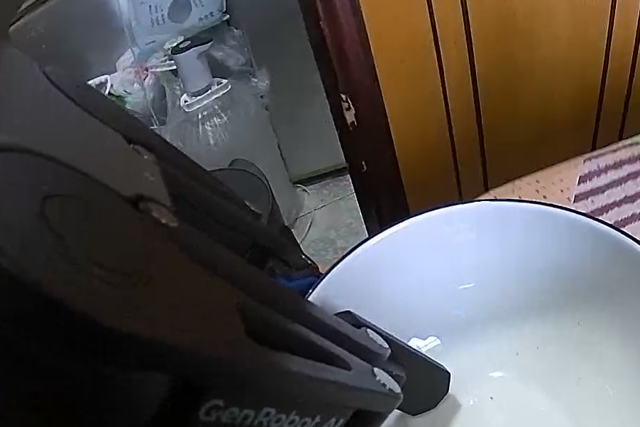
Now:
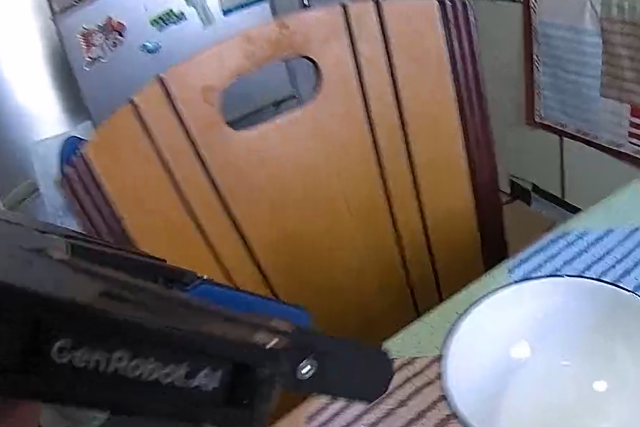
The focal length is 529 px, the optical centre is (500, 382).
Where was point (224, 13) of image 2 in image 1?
out of view
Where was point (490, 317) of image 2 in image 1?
out of view
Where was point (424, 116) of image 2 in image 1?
out of view
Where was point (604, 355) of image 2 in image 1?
out of view
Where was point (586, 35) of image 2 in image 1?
out of view
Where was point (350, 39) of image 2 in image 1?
out of view
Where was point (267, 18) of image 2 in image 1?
out of view
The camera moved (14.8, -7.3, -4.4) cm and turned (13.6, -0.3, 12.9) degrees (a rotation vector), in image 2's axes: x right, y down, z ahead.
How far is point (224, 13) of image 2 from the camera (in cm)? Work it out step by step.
In image 1: out of view, so can't triangulate
Estimated depth ≈ 74.8 cm
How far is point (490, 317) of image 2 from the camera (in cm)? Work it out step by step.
In image 1: out of view, so can't triangulate
Estimated depth ≈ 28.4 cm
